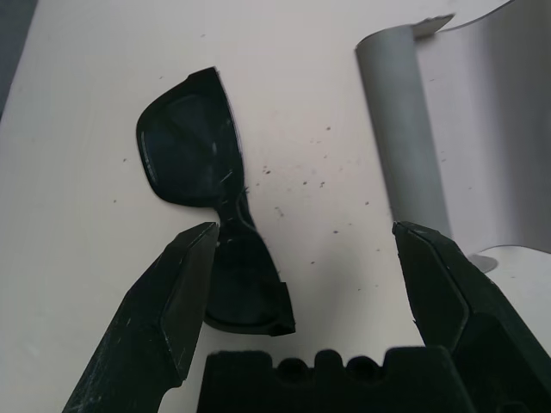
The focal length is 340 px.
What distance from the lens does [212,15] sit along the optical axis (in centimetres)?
17.6

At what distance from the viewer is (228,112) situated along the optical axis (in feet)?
0.587

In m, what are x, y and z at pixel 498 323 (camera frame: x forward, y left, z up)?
(0.073, -0.050, -0.026)

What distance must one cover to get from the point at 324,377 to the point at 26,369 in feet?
0.594

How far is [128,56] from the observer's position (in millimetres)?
168

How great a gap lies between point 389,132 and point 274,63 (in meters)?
0.078

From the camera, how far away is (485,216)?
0.755 feet

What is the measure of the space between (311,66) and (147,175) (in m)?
0.108

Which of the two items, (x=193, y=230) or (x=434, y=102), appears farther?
(x=434, y=102)

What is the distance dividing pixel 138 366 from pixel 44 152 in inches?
5.32

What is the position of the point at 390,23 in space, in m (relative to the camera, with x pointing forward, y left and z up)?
(0.201, -0.071, 0.108)

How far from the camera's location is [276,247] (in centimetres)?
19.7

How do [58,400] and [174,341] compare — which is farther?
[58,400]

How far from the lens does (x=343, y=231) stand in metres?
0.207

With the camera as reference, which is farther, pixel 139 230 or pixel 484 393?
pixel 139 230

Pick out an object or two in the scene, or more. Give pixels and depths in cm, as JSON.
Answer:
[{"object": "black sunglasses", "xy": [245, 267], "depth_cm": 18.3}]

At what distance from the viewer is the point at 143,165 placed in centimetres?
17.2

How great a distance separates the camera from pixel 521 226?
22.5 centimetres
